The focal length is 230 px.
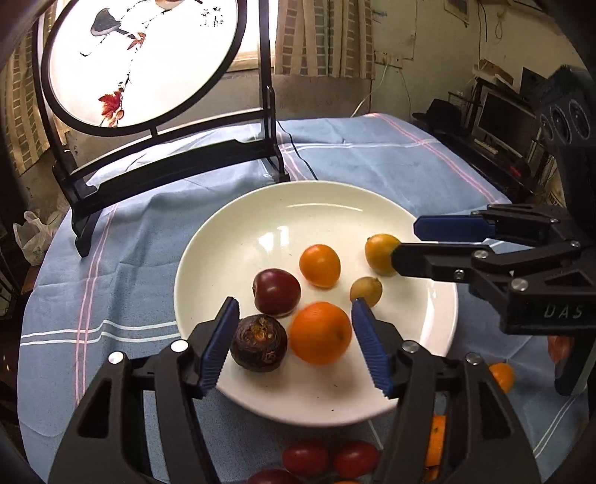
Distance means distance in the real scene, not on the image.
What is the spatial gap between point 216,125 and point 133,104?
130 millimetres

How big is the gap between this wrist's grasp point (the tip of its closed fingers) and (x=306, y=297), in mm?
73

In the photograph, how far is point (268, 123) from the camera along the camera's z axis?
0.305 metres

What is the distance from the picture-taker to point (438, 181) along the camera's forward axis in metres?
0.351

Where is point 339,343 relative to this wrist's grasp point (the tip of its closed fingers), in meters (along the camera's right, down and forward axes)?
(0.029, 0.030, 0.008)

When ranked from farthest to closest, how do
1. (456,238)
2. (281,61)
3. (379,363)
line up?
(281,61)
(456,238)
(379,363)

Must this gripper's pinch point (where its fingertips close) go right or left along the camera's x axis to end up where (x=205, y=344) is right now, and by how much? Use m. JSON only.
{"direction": "left", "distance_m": 0.034}

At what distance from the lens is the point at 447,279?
0.295 ft

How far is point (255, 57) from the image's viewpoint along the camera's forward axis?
714 millimetres

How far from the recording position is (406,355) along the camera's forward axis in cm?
6.7

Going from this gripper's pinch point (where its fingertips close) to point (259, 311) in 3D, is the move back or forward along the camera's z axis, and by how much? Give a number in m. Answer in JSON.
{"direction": "forward", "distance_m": 0.060}

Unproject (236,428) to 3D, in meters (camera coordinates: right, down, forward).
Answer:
(-0.043, 0.137, 0.126)

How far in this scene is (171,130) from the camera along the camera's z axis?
0.849 feet

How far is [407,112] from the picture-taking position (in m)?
1.022

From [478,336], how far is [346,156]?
1.199 feet

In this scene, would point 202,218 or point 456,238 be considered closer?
point 456,238

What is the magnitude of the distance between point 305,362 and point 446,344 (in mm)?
112

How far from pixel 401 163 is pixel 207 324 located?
1.418ft

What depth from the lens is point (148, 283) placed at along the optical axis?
0.704 ft

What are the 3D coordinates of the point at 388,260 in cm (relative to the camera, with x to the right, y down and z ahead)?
(8.7, 1.4, 19.9)

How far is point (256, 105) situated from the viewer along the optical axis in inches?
34.12

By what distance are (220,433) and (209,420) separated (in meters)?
0.014

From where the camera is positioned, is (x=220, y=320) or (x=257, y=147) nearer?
(x=220, y=320)

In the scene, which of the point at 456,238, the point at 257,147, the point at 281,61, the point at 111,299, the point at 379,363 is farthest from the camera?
the point at 281,61

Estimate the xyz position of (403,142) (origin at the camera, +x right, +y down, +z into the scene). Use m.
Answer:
(0.260, -0.243, 0.462)

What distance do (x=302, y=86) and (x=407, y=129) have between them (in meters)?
0.583

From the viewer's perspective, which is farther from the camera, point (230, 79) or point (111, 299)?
point (230, 79)
